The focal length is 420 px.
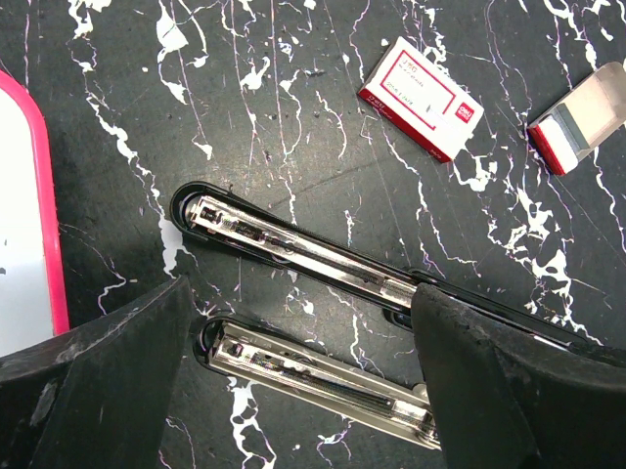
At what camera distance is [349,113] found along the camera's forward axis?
9.72 inches

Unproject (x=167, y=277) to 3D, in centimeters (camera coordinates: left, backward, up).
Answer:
(7.7, -22.4, -2.3)

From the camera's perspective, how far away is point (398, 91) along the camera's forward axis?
0.796 feet

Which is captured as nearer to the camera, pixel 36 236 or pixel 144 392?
pixel 144 392

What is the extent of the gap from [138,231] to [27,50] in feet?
0.34

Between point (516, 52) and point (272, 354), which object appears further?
point (516, 52)

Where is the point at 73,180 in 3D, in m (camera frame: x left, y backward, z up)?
(0.121, -0.211, 0.027)

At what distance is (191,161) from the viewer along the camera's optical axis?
225 mm

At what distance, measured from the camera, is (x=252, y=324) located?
0.772ft

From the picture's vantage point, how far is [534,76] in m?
0.28

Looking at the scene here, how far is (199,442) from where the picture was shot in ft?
0.75

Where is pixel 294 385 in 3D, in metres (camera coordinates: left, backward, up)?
(0.009, -0.219, -0.079)

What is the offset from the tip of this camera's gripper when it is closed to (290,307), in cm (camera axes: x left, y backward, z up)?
(0.7, -9.2, -2.2)

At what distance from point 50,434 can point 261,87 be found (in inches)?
7.95

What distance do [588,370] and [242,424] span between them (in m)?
0.20

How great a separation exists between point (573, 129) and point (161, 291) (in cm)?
27.6

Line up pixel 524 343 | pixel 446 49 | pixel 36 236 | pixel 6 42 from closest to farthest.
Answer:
pixel 524 343
pixel 36 236
pixel 6 42
pixel 446 49

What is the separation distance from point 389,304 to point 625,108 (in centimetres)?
21.3

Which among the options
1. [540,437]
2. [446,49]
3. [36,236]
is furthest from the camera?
[446,49]

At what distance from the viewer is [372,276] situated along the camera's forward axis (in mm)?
232

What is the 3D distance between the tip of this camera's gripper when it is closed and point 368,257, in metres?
0.10

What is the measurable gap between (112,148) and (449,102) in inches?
7.48

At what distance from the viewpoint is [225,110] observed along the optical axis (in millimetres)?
229

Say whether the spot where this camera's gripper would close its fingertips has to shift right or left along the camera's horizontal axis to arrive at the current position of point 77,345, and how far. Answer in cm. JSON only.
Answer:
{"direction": "left", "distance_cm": 4.3}

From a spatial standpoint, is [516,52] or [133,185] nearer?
[133,185]

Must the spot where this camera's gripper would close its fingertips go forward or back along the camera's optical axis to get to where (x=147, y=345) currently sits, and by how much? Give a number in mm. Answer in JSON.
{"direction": "back", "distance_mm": 40}

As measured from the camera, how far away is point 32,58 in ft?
0.67
